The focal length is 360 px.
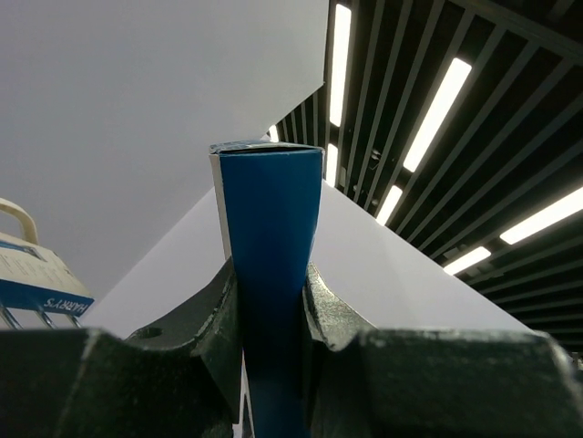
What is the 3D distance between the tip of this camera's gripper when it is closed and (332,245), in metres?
0.89

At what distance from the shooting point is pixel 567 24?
1381mm

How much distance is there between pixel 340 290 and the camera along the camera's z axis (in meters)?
0.99

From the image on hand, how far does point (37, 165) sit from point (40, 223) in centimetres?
13.9

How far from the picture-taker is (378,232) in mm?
1031

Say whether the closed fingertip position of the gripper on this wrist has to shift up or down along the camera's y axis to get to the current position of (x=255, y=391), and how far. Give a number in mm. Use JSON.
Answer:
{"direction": "down", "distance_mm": 48}

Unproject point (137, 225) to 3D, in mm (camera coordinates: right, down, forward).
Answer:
(-400, 7, 936)

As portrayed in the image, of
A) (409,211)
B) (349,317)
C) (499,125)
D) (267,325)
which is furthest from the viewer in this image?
(409,211)

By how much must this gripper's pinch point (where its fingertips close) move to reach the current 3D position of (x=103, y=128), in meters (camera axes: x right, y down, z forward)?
(-0.344, -0.194, 0.516)

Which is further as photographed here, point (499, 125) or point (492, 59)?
point (499, 125)

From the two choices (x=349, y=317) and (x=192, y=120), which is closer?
(x=349, y=317)

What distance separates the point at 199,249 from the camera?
1053mm

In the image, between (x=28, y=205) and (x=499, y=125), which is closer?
(x=28, y=205)

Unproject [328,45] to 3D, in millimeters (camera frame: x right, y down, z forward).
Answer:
(278, -1271, 2550)

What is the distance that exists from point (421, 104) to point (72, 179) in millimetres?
2193

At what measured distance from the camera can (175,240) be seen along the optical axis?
1067 millimetres

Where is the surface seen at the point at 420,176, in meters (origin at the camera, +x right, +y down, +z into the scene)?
(1.082, -0.384, 2.958)

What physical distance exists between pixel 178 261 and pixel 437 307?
733 mm

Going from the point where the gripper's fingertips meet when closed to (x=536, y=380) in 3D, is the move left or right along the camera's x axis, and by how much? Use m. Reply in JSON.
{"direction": "right", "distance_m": 0.026}

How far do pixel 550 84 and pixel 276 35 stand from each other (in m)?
1.43

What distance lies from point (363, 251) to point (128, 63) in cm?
72.4

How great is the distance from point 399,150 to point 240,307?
9.765 feet

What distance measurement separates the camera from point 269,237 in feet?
0.38

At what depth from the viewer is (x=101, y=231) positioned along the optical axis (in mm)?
842

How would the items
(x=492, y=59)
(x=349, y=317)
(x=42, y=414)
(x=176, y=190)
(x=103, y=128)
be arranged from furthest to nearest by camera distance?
(x=492, y=59)
(x=176, y=190)
(x=103, y=128)
(x=349, y=317)
(x=42, y=414)

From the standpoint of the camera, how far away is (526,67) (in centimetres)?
166.1
